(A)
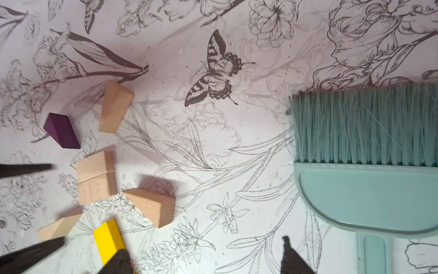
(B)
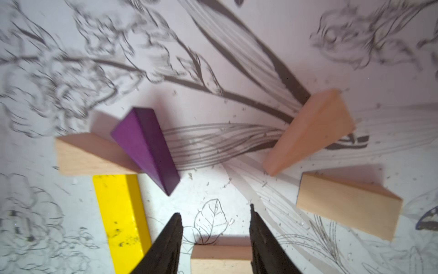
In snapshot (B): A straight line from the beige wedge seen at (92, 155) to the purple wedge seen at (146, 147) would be 4 centimetres long.
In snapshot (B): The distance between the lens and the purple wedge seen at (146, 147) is 11 centimetres.
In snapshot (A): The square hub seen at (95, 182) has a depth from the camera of 29 centimetres.
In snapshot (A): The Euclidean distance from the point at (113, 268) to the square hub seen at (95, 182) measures 25 centimetres.
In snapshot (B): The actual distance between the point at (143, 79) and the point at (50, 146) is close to 11 centimetres.
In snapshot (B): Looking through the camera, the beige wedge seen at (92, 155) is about 11 centimetres away.
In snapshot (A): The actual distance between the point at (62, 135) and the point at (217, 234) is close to 26 centimetres.
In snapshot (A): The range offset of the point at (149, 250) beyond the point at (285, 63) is 4 centimetres.
